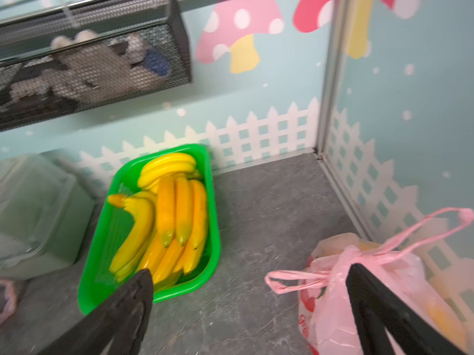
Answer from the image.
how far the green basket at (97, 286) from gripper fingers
Approximately 443 mm
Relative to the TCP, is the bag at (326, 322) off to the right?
Yes
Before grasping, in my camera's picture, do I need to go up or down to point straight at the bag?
Down
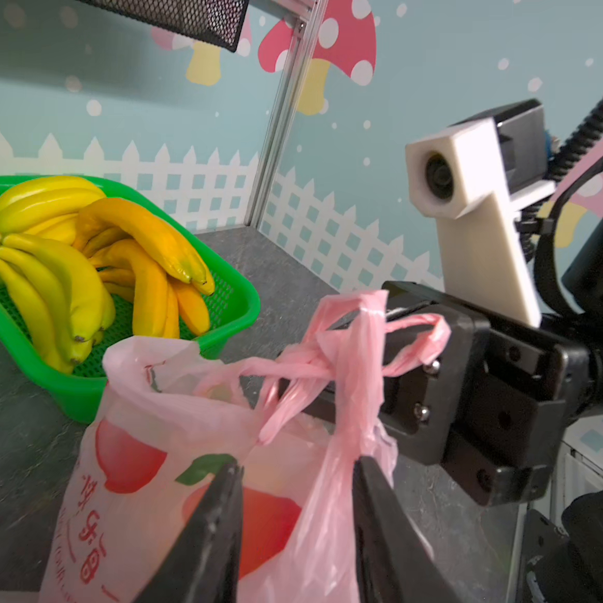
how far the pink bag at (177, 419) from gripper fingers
Approximately 81 mm
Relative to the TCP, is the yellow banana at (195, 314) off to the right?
No
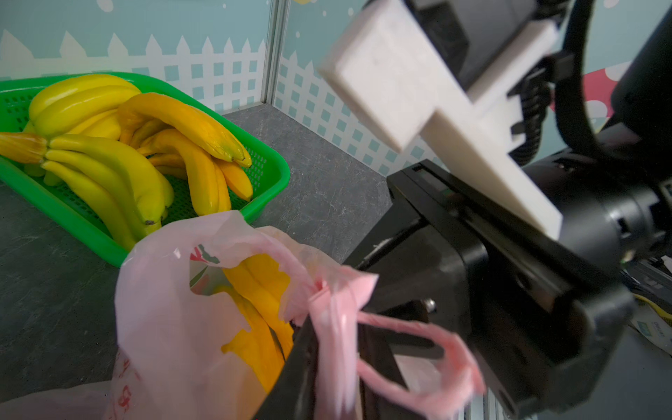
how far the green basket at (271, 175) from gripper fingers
Approximately 362 mm
